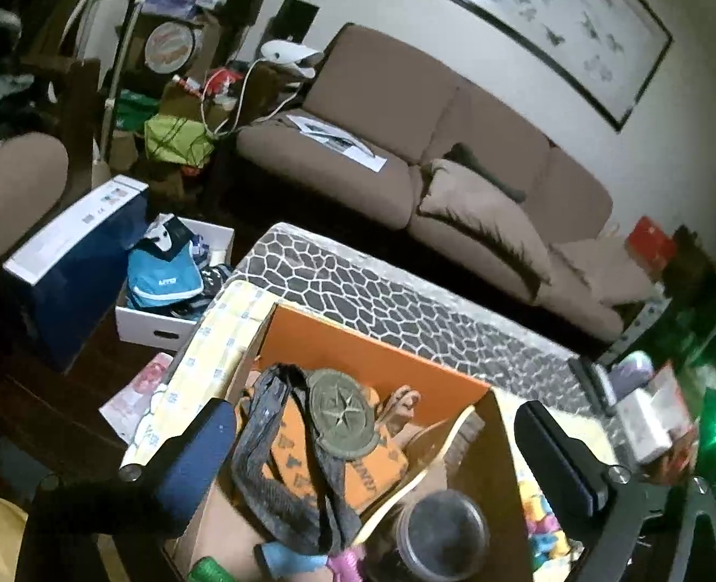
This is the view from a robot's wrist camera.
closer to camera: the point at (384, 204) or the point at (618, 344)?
point at (384, 204)
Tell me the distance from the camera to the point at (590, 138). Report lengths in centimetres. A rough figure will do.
147
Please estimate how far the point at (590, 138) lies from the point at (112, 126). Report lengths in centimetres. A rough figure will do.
227
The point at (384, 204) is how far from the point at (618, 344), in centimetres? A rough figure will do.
186
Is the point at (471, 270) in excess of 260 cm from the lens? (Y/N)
N
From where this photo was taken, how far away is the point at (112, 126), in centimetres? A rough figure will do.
76
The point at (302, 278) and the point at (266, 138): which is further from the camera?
point at (266, 138)
